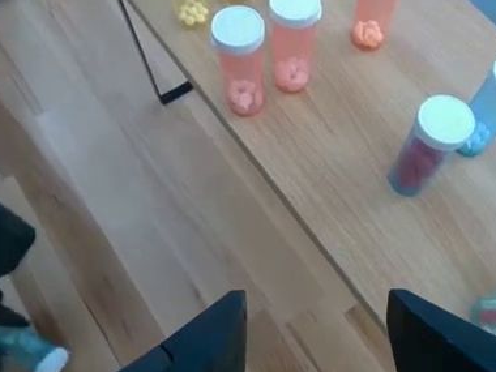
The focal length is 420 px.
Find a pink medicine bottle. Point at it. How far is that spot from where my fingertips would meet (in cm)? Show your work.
Where the fingertips would meet: pixel (325, 305), depth ≈ 10.9 cm
Pink medicine bottle: pixel (239, 31), depth ≈ 20.8 cm
Ahead = object depth − fingertip depth = 20.8 − 10.9 = 9.9 cm
Right of the fingertips ≈ -3.3 cm
Down from the fingertips ≈ -11.8 cm
Distance = √(ahead² + right² + down²) = √(9.9² + (-3.3)² + (-11.8)²) = 15.8 cm
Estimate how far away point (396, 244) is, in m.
0.237
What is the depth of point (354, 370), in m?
0.356
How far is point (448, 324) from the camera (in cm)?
8.3
